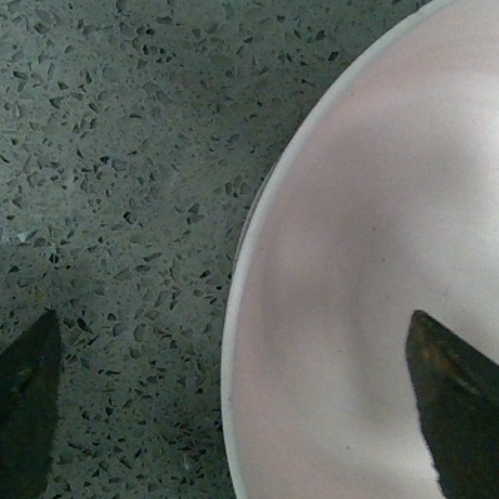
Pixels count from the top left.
<question>Which way should I jog the tool to line it up with the bowl near <462, 181>, left or right?</question>
<answer>right</answer>
<question>How much more must the gripper move forward for its fingers to be level with the bowl near <462, 181>, in cm? A rough figure will do. Digits only.</question>
<answer>3</answer>
